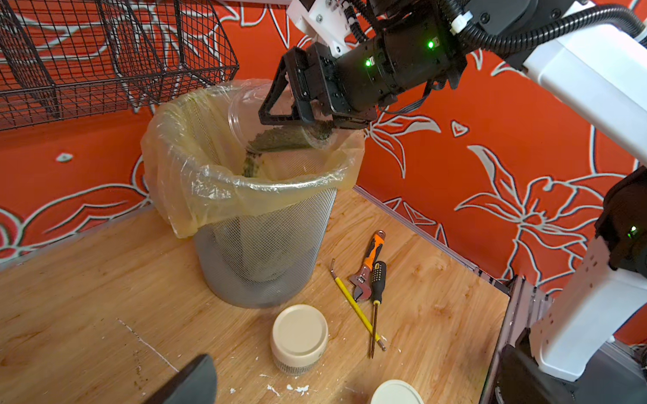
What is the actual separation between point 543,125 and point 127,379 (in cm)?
81.7

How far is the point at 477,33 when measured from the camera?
22.9 cm

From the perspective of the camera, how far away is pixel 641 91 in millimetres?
200

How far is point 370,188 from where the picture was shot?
2.993 feet

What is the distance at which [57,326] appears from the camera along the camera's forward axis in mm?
472

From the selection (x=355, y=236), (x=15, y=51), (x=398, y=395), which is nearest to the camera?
(x=398, y=395)

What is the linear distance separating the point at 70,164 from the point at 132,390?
362mm

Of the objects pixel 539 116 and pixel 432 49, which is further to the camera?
pixel 539 116

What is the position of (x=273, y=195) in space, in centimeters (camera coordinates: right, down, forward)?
(-5.6, -0.7, 34.5)

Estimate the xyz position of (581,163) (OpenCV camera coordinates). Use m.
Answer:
(0.518, -0.072, 0.526)

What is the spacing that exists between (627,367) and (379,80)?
78.7cm

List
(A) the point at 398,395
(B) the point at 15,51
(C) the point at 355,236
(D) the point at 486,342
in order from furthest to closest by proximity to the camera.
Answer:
(C) the point at 355,236, (D) the point at 486,342, (B) the point at 15,51, (A) the point at 398,395

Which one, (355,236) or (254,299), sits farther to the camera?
(355,236)

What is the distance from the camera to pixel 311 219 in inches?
16.89

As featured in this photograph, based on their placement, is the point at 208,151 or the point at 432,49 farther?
the point at 208,151

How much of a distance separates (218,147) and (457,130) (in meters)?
0.528

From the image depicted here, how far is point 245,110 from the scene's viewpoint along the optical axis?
516 millimetres

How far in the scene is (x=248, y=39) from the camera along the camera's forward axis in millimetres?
665

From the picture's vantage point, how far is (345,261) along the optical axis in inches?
25.23

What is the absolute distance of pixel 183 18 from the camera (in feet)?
1.763

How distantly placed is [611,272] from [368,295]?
382mm

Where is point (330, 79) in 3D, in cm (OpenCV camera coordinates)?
(0.9, -11.8, 30.1)

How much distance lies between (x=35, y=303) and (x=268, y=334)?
13.71 inches
